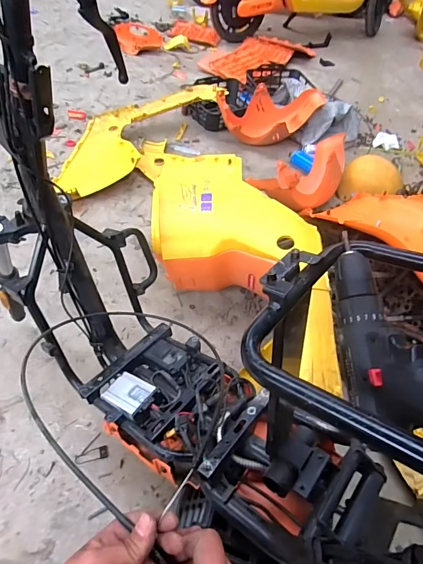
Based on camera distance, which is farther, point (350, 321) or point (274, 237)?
point (274, 237)

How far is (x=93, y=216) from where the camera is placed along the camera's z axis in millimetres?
1268

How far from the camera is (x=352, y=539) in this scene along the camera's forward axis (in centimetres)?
45.4

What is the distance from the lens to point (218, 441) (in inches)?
23.18

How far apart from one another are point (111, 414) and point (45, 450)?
10.90 inches

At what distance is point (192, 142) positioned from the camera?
1603 millimetres

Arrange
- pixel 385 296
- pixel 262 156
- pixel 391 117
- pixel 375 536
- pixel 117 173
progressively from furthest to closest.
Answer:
1. pixel 391 117
2. pixel 262 156
3. pixel 117 173
4. pixel 385 296
5. pixel 375 536

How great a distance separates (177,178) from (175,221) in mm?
154

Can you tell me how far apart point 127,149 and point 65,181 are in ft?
0.834

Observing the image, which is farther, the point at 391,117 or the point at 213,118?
the point at 391,117

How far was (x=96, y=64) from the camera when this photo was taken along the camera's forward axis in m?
1.976

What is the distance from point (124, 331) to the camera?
99.8 cm

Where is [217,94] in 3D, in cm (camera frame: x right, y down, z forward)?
(2.5, -79.2, 153.2)

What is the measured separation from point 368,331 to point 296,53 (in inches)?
97.20

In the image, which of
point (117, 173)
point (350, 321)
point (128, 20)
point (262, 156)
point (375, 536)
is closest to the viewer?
point (350, 321)

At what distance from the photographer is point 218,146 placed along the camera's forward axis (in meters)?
1.604

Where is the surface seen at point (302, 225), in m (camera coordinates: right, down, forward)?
(0.219, -0.137, 0.875)

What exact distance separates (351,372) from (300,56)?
2.481 m

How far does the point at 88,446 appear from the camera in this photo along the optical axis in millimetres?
810

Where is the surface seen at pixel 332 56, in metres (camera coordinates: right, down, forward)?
(0.762, -1.420, 2.288)

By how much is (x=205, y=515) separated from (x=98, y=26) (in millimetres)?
705

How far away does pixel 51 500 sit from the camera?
74.8 cm

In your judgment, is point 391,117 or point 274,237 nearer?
point 274,237
